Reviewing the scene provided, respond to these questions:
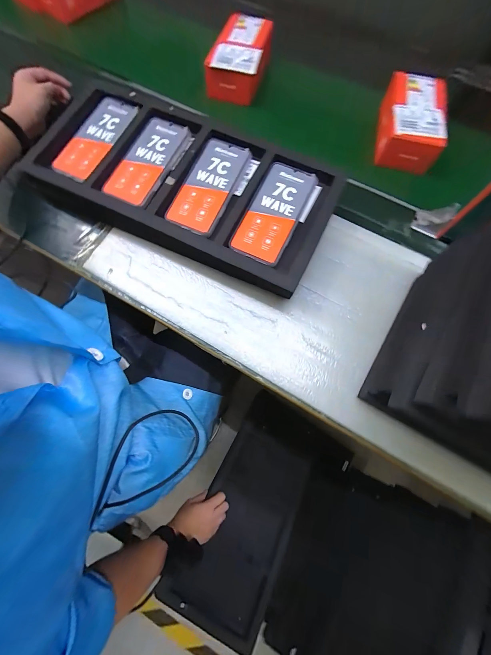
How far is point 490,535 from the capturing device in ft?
1.447

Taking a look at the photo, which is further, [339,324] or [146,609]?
[146,609]

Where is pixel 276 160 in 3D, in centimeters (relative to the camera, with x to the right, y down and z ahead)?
(4.8, -26.4, 40.4)

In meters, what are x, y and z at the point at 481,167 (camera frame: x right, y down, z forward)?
(0.407, -0.275, 0.441)

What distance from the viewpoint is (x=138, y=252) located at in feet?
1.448

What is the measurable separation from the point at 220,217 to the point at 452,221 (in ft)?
1.195

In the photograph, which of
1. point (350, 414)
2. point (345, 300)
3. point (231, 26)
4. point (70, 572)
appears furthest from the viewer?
point (231, 26)

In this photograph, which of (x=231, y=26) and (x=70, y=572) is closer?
(x=70, y=572)

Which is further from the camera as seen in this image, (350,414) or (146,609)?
(146,609)

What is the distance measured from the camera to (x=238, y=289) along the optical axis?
0.417 m

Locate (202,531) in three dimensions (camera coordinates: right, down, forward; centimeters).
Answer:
(-8.6, 41.1, 51.7)

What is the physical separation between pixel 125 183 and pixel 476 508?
0.690 meters

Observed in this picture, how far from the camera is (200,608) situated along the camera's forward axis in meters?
0.499

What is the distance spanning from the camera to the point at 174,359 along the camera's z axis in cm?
51.2

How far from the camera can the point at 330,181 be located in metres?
0.399

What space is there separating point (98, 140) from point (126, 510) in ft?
2.000

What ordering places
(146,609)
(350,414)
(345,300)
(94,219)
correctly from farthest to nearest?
(146,609) → (94,219) → (345,300) → (350,414)

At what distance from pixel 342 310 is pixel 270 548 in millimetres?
560

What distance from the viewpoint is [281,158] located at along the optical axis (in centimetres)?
39.8

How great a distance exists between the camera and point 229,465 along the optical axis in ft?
2.149

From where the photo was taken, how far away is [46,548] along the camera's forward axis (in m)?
0.185

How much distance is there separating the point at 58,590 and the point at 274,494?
1.787 feet

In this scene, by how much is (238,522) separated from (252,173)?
73.0cm
